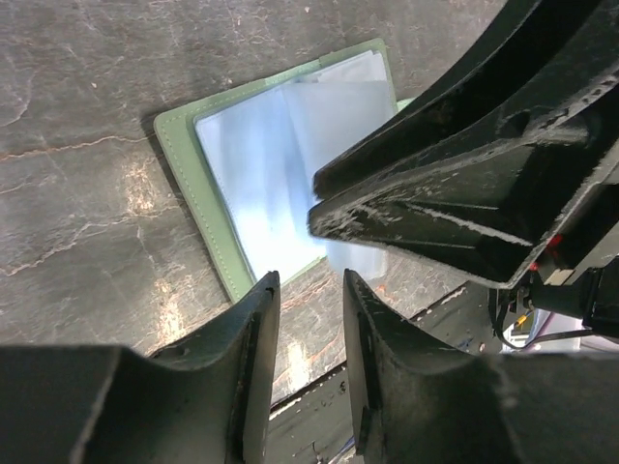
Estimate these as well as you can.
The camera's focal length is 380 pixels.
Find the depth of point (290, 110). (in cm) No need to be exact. About 20 cm
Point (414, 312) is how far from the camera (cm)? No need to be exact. About 31 cm
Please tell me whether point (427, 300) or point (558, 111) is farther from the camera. Point (427, 300)
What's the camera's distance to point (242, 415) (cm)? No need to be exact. About 8 cm
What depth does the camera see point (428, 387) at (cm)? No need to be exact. About 5 cm
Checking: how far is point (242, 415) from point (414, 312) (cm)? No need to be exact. About 26 cm
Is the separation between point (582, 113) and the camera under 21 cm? Yes
